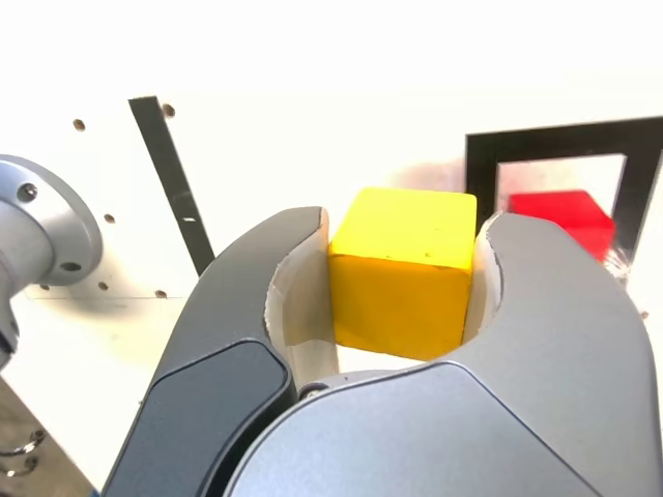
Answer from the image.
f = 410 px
[request] Between the yellow cube at column 403, row 267 and the black strip at column 171, row 181, what's closest to the camera?
[reply] yellow cube
[request] Tell me the distance between the camera and point column 515, row 384. I need it in cm. A rough figure will do.
[reply] 6
[request] Checking: how far is point column 564, row 292 from the black strip at column 171, row 181? I need it in cm. A rough figure will do.
[reply] 24
[request] What distance separates point column 268, row 33 from the camera? I need it in cm. A rough figure will do.
[reply] 21
